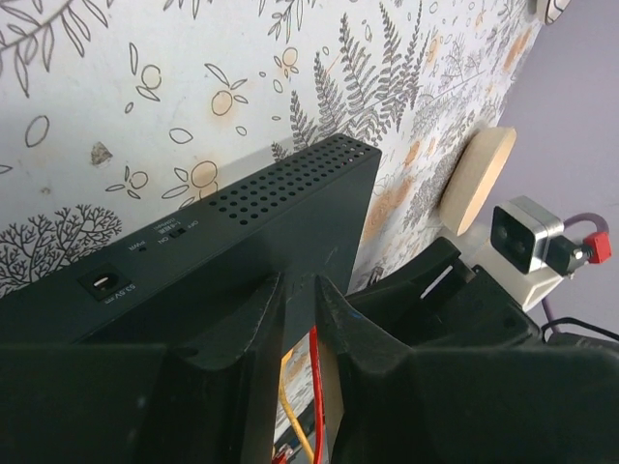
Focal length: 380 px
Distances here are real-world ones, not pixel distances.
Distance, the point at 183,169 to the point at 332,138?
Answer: Straight line: 8.1cm.
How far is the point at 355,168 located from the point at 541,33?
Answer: Around 51.2cm.
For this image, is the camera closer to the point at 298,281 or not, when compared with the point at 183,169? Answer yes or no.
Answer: No
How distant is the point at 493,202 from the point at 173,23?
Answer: Roughly 64.1cm.
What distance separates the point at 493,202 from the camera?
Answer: It's about 63.0cm away.
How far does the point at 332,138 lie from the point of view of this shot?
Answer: About 17.8cm.
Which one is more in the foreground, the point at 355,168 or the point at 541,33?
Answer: The point at 355,168 is closest.
